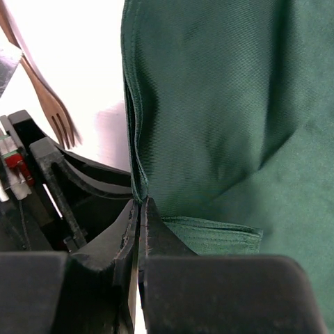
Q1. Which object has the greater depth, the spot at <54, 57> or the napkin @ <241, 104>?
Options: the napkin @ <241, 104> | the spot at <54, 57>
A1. the spot at <54, 57>

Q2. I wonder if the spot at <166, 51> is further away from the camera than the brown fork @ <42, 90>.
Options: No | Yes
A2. No

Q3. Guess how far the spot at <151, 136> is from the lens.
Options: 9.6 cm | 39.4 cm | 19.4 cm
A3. 19.4 cm

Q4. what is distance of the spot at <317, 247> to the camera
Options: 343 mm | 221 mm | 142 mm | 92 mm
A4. 221 mm

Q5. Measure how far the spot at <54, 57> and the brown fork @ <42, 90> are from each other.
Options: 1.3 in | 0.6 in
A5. 1.3 in

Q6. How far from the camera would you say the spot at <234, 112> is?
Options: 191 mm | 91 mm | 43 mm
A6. 191 mm

